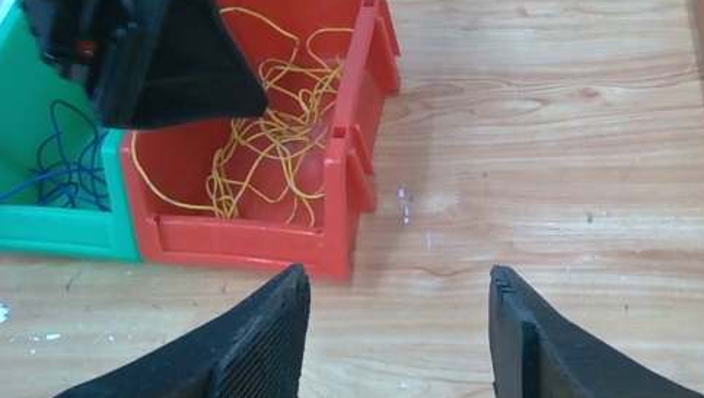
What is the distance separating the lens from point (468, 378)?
0.313 metres

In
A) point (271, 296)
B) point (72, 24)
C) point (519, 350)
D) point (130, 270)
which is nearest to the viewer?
point (519, 350)

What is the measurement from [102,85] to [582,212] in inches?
9.72

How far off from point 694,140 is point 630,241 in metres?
0.077

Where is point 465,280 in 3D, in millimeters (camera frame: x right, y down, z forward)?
(63, 45, 339)

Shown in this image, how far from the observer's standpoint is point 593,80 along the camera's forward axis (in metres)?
0.382

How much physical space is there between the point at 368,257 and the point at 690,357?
6.98 inches

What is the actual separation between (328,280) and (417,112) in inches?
4.86

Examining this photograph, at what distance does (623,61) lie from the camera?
15.09 inches

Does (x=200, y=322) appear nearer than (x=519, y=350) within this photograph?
No

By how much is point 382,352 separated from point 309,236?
0.072 m

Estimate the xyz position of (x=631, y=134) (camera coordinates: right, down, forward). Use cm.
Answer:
(16.7, -3.8, 35.7)

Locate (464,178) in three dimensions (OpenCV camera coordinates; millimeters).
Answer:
(68, -12, 371)

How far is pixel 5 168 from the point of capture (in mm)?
413

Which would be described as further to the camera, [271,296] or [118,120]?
[118,120]

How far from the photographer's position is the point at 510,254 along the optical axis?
13.37 inches

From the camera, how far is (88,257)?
1.234ft

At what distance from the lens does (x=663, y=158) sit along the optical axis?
0.344 meters

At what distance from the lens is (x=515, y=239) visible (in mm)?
344

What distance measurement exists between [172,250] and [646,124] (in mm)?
282

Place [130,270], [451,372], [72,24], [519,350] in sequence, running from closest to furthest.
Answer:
[519,350]
[72,24]
[451,372]
[130,270]

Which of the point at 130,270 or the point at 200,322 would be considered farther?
the point at 130,270

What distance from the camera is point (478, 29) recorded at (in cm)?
42.5
